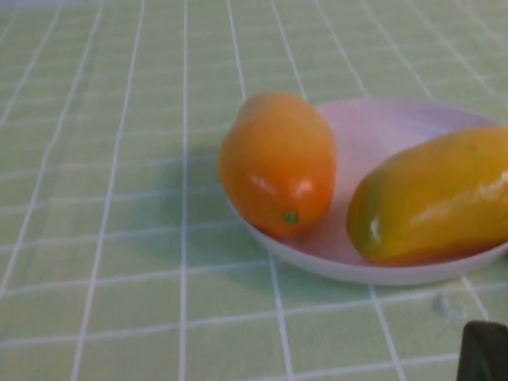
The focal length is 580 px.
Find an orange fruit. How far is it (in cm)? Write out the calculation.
Pixel: (277, 157)
Endpoints: (226, 133), (333, 193)
Size in pixels = √((333 − 226)² + (193 − 133)²) = 123 px
True size ≈ 6.5 cm
Depth = focal length × true size ÷ size in pixels = 580 × 6.5 ÷ 123 = 30.7 cm
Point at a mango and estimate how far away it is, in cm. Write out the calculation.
Pixel: (456, 194)
Endpoints: (439, 136), (468, 254)
Size in pixels = √((468 − 439)² + (254 − 136)²) = 122 px
True size ≈ 6.2 cm
Depth = focal length × true size ÷ size in pixels = 580 × 6.2 ÷ 122 = 29.5 cm
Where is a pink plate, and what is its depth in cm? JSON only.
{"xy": [374, 128], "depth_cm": 41.1}
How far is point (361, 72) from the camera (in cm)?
49.3
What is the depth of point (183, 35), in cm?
58.3
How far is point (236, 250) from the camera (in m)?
0.33
